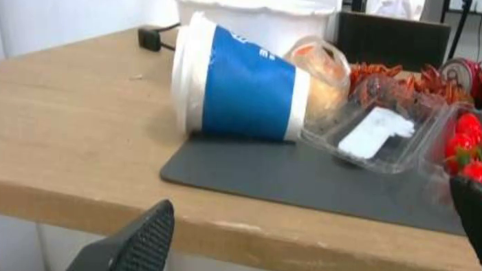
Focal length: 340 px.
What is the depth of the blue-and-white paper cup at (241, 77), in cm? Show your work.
True span: about 12.1 cm
Edge pixels: (172, 71), (309, 83)
Apparent span = sqrt((309 - 172)^2 + (83 - 71)^2) = 138 px
Distance = focal length * true span / apparent span = 340 * 12.1 / 138 = 29.8 cm
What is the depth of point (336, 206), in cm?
23.9
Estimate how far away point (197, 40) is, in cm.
28.0
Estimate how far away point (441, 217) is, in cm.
24.0
